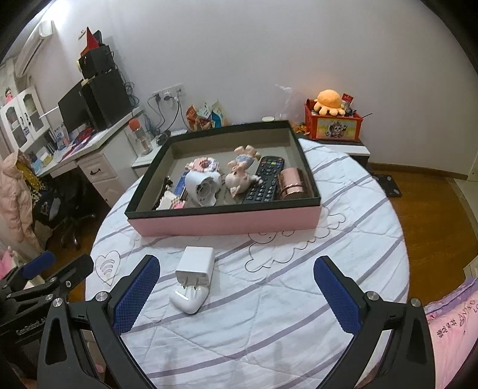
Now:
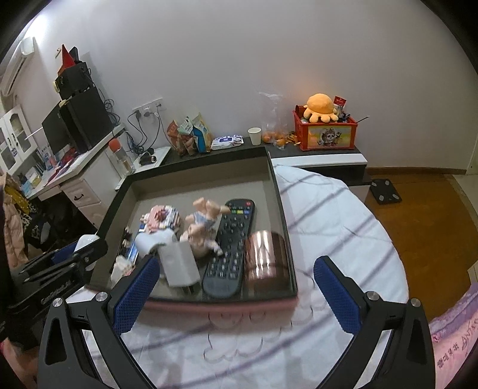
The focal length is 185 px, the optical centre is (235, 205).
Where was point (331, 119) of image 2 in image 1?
[338, 113]
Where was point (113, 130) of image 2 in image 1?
[132, 111]
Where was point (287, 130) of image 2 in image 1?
[298, 121]
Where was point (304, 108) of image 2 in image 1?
[314, 101]
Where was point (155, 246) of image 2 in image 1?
[206, 179]
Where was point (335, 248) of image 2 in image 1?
[341, 190]
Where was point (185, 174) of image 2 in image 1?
[222, 138]
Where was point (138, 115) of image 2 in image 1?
[157, 98]
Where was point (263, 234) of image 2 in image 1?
[291, 169]
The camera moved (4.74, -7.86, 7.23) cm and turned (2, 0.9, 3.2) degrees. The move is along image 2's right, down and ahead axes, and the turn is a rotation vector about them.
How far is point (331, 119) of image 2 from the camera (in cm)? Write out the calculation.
In image 1: (338, 113)
Lens distortion: too large to triangulate
Estimated depth ~ 78.3 cm
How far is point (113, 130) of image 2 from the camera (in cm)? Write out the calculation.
In image 1: (132, 111)
Lens distortion: too large to triangulate
Estimated depth ~ 97.6 cm
